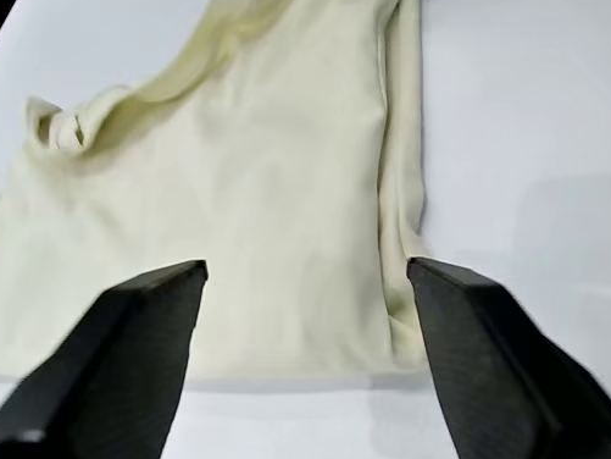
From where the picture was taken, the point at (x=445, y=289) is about 2.9 inches away.
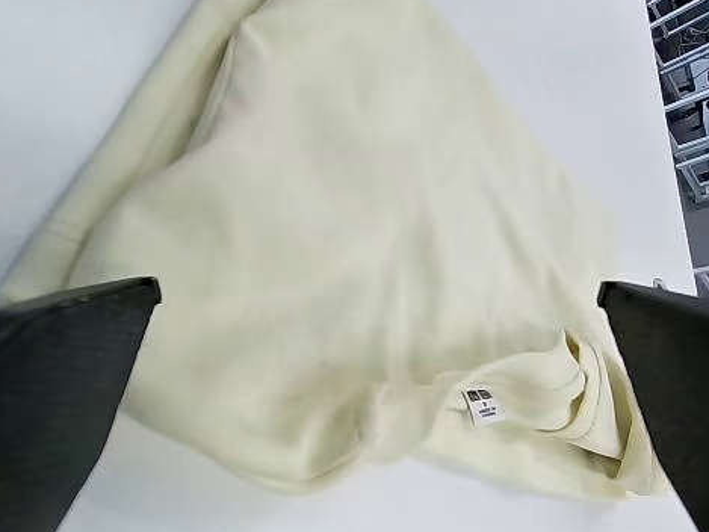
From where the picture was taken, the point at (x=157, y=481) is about 4.7 inches away.
